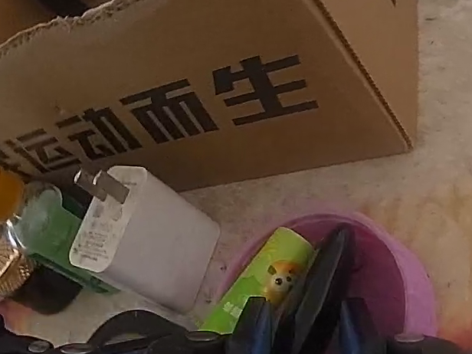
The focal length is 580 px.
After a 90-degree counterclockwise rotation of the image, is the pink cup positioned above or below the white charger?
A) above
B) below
A) above

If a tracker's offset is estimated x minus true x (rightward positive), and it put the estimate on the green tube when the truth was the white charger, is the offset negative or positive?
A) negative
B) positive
B) positive

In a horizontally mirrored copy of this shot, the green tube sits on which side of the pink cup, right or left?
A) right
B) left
A) right

